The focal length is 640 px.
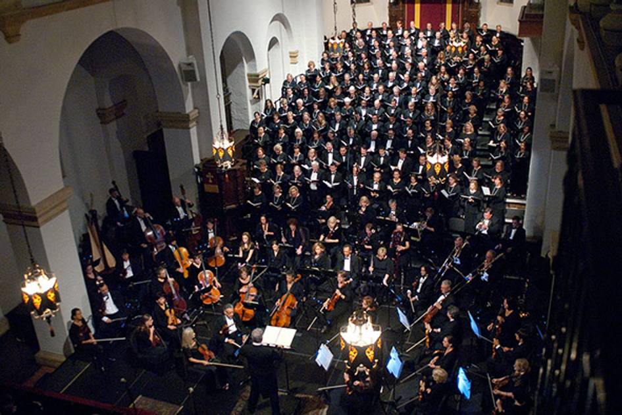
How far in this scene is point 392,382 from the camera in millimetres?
9297

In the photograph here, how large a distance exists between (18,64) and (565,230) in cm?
813

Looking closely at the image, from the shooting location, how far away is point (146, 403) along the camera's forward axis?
9.26 metres

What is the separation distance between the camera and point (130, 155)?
15.2 m

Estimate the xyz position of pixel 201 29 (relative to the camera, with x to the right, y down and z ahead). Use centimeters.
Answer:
(-233, -377, 1359)

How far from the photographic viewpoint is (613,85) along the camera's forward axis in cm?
456

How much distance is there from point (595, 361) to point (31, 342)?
35.6 ft

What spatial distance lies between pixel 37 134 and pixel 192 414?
461cm

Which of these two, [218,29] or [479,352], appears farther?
[218,29]

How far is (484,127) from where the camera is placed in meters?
16.6

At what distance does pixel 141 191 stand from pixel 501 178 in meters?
8.53

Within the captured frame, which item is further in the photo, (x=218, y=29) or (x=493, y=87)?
(x=493, y=87)

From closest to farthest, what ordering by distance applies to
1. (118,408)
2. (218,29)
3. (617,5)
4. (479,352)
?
1. (617,5)
2. (118,408)
3. (479,352)
4. (218,29)

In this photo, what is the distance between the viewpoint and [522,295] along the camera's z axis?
34.3ft

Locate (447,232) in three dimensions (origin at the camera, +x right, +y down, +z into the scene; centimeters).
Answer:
(260, 48, 1227)

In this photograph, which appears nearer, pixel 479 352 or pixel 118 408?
pixel 118 408

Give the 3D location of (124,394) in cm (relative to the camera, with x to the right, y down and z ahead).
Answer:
(-279, 280, 958)

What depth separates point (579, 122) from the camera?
8.10ft

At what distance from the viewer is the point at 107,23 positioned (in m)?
11.0

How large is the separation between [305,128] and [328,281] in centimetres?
485

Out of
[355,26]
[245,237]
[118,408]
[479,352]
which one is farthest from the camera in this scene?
[355,26]

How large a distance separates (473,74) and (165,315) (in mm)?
11779

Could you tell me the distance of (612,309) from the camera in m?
1.73
